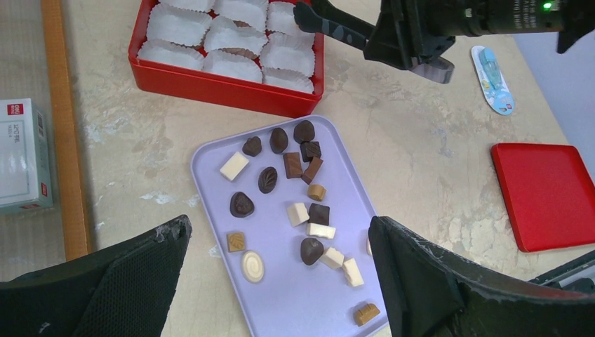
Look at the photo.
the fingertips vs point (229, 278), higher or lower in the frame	higher
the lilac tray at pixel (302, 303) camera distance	0.376m
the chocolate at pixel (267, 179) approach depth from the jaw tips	0.180m
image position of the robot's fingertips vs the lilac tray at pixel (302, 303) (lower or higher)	higher
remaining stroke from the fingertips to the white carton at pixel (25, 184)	0.101m
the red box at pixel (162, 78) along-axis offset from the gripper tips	0.258m
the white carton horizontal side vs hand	left
